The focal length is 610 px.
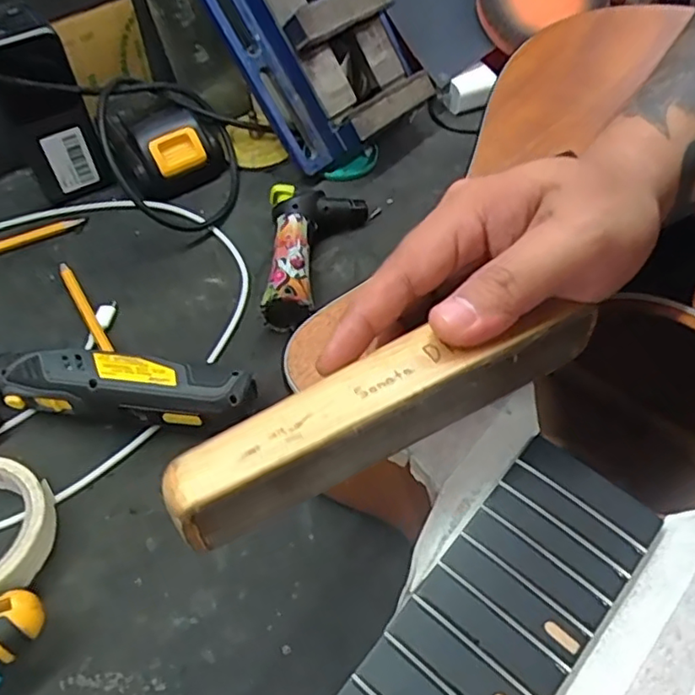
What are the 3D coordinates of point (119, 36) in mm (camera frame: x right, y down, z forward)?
(-193, -263, 536)

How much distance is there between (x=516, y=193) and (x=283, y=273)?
0.718 ft

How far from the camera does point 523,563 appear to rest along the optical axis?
22.1cm

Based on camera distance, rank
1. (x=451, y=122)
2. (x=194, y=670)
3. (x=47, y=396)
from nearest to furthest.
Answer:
(x=194, y=670)
(x=47, y=396)
(x=451, y=122)

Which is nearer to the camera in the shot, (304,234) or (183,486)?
(183,486)

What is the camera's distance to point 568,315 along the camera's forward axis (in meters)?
0.227

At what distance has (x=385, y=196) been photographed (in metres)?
0.512

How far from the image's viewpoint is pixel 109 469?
0.370 meters

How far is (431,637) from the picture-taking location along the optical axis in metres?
0.207

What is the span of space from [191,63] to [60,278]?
22.0 centimetres

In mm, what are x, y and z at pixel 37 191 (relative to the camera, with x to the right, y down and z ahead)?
(-261, -131, 529)

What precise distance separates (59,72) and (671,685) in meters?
0.518

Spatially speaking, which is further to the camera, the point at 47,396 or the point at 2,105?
the point at 2,105

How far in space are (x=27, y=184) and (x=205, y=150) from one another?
0.157 metres

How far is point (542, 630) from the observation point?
20.6 cm

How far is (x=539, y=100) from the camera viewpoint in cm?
39.3

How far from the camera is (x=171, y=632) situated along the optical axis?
317 mm

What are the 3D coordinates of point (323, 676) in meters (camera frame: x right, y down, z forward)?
(-0.012, 0.168, 0.303)

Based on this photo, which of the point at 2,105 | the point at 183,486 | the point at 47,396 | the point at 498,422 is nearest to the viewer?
the point at 183,486

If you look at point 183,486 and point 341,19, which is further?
point 341,19

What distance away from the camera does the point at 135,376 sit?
365 mm

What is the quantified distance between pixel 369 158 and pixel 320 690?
416 mm

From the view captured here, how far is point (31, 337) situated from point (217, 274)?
0.135m
